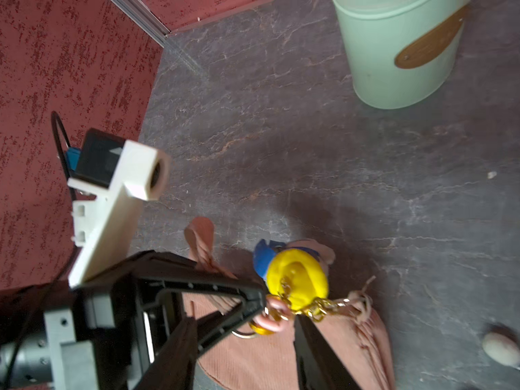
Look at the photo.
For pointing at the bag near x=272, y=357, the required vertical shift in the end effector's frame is down.
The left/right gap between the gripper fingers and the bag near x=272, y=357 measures 3.7 cm right.
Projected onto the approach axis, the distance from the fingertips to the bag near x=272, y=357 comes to 11.3 cm.
